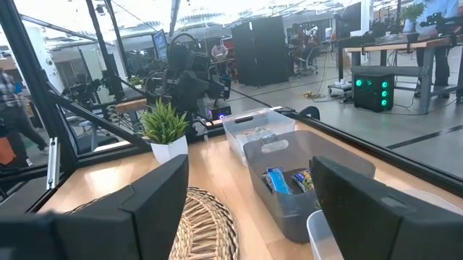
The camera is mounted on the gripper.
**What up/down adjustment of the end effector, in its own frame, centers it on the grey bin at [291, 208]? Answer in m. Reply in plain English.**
The gripper's vertical error to the grey bin at [291, 208], expressed in its own frame, is 0.137 m down.

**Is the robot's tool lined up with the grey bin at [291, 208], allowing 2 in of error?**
No

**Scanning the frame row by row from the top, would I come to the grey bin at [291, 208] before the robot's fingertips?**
No.

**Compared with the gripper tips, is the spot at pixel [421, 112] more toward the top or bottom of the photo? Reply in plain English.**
The spot at pixel [421, 112] is closer to the top edge than the gripper tips.

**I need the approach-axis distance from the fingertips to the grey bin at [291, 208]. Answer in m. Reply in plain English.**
Along the gripper's pointing direction, the grey bin at [291, 208] lies ahead of the fingertips by 0.141 m.

